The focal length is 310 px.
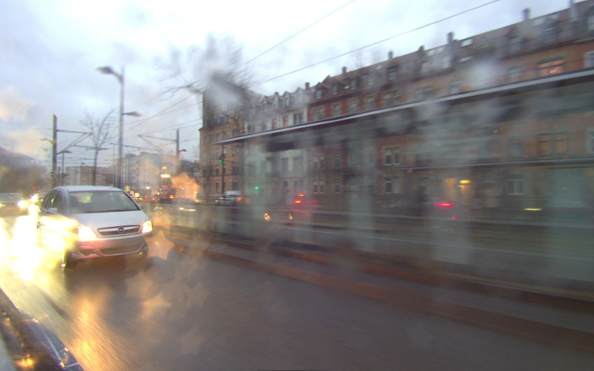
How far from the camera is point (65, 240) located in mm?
6345

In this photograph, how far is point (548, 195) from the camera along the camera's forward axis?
142 inches

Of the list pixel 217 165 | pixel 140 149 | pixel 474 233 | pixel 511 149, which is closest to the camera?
pixel 511 149

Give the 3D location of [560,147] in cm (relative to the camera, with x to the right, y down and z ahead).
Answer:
(317, -43, 365)

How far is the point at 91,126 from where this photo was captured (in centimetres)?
1767

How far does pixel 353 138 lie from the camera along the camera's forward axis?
7163 millimetres

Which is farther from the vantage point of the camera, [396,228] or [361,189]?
[361,189]

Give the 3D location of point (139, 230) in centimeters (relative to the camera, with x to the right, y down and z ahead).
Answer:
(-343, 100, 694)

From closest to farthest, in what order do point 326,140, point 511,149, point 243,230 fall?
1. point 511,149
2. point 326,140
3. point 243,230

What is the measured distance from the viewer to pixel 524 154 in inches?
149

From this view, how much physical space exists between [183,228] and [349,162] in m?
35.7

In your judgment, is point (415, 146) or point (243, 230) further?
point (415, 146)

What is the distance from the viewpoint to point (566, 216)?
3.57 m

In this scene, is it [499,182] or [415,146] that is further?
[415,146]

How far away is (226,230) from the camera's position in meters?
8.15

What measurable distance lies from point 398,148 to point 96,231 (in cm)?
3639

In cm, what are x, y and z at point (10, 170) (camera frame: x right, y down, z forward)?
(-5369, -253, 5877)

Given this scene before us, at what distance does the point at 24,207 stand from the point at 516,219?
27.6 m

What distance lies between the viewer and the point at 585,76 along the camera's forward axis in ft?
11.3

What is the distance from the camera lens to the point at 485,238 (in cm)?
404

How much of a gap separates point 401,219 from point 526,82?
1109cm

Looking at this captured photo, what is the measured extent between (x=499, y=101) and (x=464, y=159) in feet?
109

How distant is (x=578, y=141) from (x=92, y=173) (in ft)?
65.3
